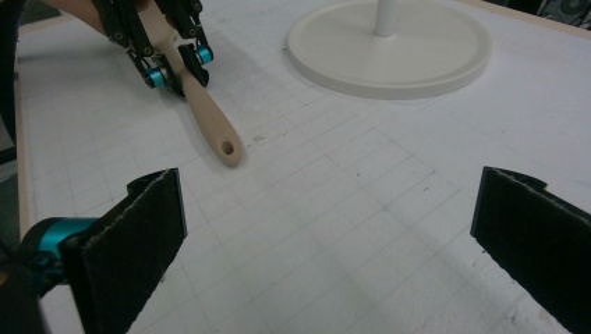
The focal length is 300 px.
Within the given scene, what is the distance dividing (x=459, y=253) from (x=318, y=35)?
0.857 ft

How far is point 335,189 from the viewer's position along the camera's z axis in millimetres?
199

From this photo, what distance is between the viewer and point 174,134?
9.84 inches

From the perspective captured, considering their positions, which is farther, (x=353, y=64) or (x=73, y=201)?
(x=353, y=64)

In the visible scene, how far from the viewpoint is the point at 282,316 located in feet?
0.485

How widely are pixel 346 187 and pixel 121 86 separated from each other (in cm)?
25.5

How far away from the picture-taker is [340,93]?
10.67 inches

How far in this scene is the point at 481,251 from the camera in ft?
0.533

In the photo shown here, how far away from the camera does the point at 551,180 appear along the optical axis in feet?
0.625

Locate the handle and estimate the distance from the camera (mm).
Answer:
[209, 118], 237 mm

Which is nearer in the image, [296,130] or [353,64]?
[296,130]

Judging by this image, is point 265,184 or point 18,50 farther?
point 18,50

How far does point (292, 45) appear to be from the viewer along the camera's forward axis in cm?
31.8

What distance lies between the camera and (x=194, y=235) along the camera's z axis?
0.600ft

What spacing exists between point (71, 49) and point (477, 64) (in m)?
0.460

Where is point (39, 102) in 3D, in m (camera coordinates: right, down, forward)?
(-0.255, -0.064, 0.300)

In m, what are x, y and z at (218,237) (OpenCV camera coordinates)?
(-0.046, 0.042, 0.181)

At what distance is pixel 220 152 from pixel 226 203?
4.1 cm
